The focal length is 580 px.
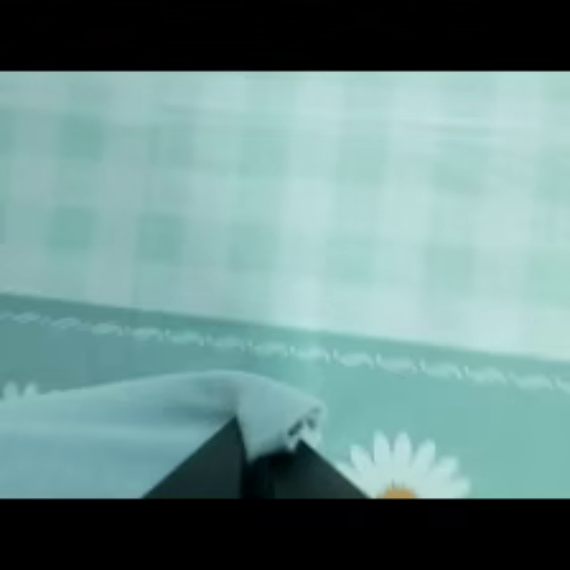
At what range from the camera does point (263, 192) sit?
498 millimetres

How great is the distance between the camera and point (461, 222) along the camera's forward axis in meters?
0.476

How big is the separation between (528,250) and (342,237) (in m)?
0.148

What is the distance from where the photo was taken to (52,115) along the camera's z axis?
0.515m

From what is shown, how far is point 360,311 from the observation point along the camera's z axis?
1.582 ft

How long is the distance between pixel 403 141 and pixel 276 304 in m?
0.172

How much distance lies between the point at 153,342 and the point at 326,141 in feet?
0.742

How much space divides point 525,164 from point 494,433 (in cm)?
21.9

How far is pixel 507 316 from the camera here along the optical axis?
1.536 ft

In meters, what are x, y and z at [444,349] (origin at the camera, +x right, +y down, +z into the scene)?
(0.159, 0.027, 0.472)

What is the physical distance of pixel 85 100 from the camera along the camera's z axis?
51.3 cm

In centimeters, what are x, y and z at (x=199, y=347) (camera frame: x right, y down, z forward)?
(-4.1, 2.6, 49.5)

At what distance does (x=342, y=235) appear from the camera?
488 millimetres

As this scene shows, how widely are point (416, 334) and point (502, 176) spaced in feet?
0.479

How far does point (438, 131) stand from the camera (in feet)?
1.579

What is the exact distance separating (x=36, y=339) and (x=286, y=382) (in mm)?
222

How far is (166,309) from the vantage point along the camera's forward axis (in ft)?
1.651

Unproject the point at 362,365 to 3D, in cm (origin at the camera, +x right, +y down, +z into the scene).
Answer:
(9.5, 4.0, 47.9)
